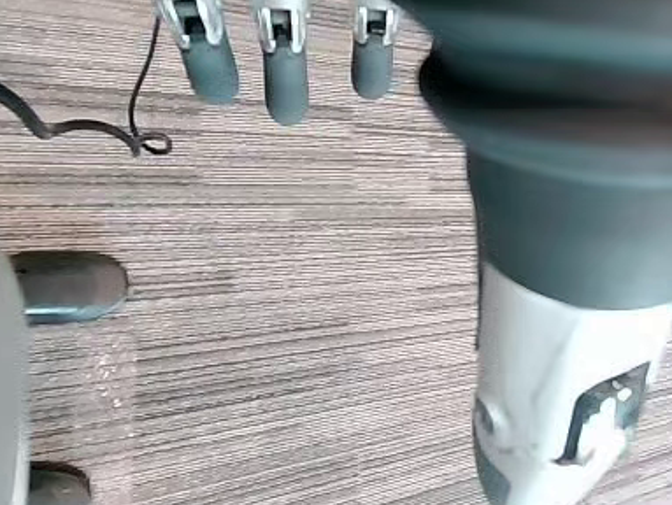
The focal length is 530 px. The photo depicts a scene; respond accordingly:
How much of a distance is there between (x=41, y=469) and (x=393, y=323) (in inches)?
15.88

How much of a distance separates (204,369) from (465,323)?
13.77 inches

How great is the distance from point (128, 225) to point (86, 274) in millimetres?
64

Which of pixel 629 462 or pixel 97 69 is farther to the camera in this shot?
pixel 629 462

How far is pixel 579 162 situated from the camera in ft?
0.17

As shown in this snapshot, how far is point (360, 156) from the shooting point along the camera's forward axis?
2.204 ft

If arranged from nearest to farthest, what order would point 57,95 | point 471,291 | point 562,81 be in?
point 562,81 → point 57,95 → point 471,291

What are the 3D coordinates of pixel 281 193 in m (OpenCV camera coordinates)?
(-0.065, -0.072, 0.637)

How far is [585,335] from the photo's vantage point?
0.07 m

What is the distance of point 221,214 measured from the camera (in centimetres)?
61.4

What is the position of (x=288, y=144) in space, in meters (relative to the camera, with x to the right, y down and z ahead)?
(-0.057, -0.132, 0.637)

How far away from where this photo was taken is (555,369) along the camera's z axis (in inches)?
2.88

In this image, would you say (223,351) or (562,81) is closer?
(562,81)

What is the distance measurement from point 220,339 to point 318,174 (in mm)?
224

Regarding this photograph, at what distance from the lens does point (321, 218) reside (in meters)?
0.66

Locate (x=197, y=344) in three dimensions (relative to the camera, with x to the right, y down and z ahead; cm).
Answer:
(-15.2, 10.0, 61.1)

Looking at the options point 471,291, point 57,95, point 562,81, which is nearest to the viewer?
point 562,81

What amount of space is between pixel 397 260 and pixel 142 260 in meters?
0.31

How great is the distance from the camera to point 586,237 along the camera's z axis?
6.0 centimetres

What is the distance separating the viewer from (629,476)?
0.86 meters

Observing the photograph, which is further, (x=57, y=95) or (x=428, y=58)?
(x=57, y=95)

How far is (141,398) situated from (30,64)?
0.36 metres

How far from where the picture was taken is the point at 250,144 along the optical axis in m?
0.62
